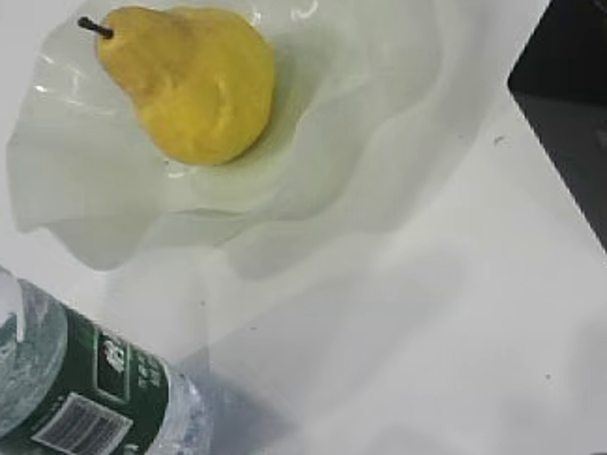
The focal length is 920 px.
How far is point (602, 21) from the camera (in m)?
0.268
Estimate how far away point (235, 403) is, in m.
0.386
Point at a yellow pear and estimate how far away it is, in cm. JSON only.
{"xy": [195, 73], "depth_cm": 41.1}
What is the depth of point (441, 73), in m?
0.421
